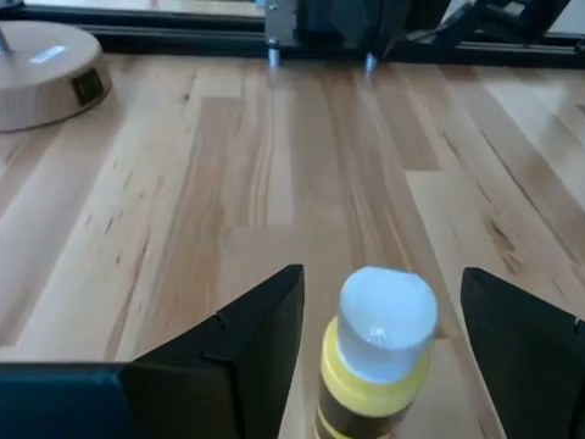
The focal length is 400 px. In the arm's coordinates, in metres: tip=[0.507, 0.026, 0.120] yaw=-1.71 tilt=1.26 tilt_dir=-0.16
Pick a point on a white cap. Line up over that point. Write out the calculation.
White cap: pixel (386, 299)
Spot straight below the gripper: (386, 291)
Error right in the image ≈ 0.000 m
Error up in the image ≈ -0.004 m
Image right, in the arm's axes = (cos(yaw), sin(yaw)) = (cos(-1.71), sin(-1.71)) = (-0.139, -0.990)
Image up, in the arm's axes = (-sin(yaw), cos(yaw)) = (0.990, -0.139)
Move = error right × image right + error up × image up = 0.000 × (-0.139, -0.990) + (-0.004) × (0.990, -0.139) = (-0.004, 0.001) m
Goal = tip + move = (0.507, 0.026) + (-0.004, 0.001) = (0.503, 0.027) m
Length of the move = √((-0.004)² + 0.001²) = 0.004 m
Lined up before the move (within 0.02 m)? 0.004 < 0.02, so yes
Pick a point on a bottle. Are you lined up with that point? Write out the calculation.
Bottle: pixel (378, 335)
Spot straight below the gripper: (386, 291)
Error right in the image ≈ -0.003 m
Error up in the image ≈ -0.013 m
Image right, in the arm's axes = (cos(yaw), sin(yaw)) = (cos(-1.71), sin(-1.71)) = (-0.139, -0.990)
Image up, in the arm's axes = (-sin(yaw), cos(yaw)) = (0.990, -0.139)
Move = error right × image right + error up × image up = -0.003 × (-0.139, -0.990) + (-0.013) × (0.990, -0.139) = (-0.012, 0.005) m
Goal = tip + move = (0.507, 0.026) + (-0.012, 0.005) = (0.495, 0.031) m
Length of the move = √((-0.012)² + 0.005²) = 0.013 m
Lined up (within 0.02 m)? 0.013 < 0.02, so yes
